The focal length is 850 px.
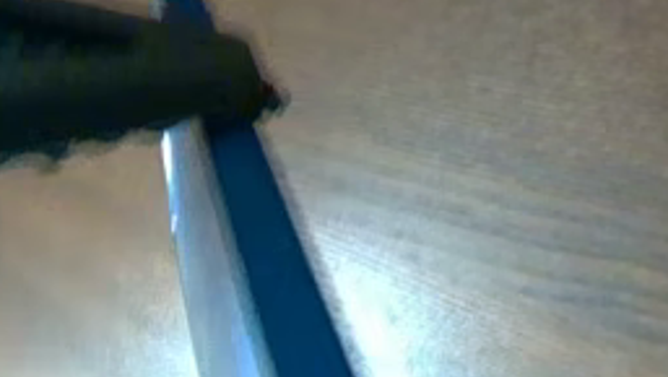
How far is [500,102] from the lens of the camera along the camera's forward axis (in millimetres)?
260

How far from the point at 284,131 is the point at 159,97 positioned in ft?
0.729

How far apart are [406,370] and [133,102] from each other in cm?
22.0

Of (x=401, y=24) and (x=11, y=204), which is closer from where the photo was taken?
(x=401, y=24)

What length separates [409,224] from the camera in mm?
291

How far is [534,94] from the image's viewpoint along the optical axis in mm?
252

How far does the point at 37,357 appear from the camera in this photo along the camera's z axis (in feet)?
1.598

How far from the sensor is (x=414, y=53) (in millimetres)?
279

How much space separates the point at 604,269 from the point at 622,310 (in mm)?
13

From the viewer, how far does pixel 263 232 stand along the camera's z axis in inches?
3.49

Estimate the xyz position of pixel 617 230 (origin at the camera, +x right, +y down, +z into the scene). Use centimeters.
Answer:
(8.1, 1.2, 24.1)

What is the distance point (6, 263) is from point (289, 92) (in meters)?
0.258

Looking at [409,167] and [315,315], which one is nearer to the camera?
[315,315]

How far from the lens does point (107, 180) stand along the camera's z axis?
40.7cm

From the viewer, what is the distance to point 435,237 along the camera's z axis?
0.284 meters

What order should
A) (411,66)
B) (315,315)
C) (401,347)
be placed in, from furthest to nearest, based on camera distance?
(401,347)
(411,66)
(315,315)

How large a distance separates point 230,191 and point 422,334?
209 mm

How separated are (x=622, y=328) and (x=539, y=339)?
28 millimetres

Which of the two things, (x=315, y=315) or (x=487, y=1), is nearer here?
(x=315, y=315)

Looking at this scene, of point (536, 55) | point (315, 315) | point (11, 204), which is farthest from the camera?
point (11, 204)

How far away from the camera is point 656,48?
0.226 m

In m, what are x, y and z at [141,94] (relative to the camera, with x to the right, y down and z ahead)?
(-0.022, -0.011, 0.100)

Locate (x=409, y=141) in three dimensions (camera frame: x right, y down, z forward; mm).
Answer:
(25, -15, 285)
